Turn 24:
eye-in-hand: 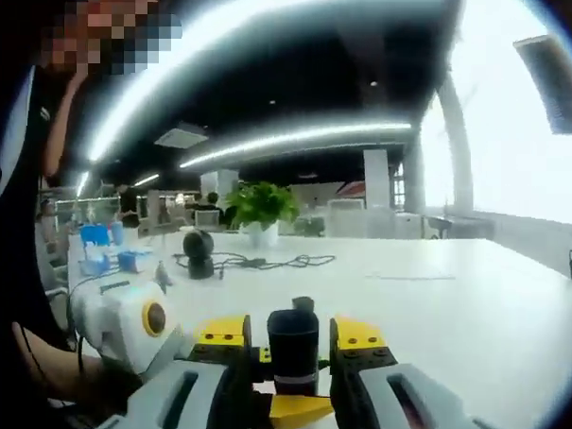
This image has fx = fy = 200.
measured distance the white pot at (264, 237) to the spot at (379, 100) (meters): 2.92
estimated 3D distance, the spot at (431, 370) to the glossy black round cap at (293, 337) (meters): 0.21
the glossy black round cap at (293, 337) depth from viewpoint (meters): 0.08
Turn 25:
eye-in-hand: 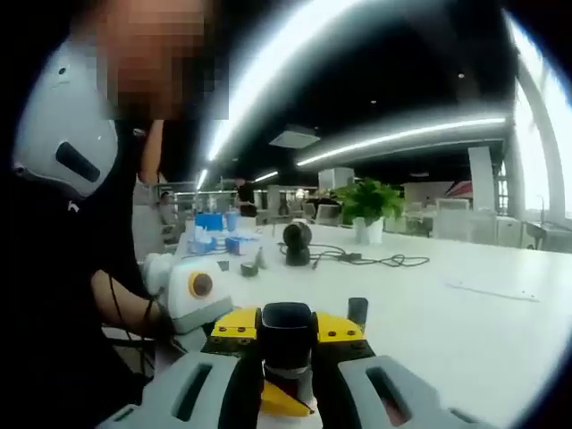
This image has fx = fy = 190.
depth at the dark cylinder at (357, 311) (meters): 0.20
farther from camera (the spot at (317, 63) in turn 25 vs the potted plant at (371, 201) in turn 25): spot at (317, 63) in turn 25
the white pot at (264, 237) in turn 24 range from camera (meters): 0.92
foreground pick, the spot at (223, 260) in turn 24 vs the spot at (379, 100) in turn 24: spot at (223, 260) in turn 24
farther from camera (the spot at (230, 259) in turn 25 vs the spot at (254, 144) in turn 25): spot at (254, 144) in turn 25
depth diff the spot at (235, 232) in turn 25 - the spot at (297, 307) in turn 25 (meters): 1.20
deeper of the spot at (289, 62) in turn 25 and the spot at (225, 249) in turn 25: spot at (289, 62) in turn 25
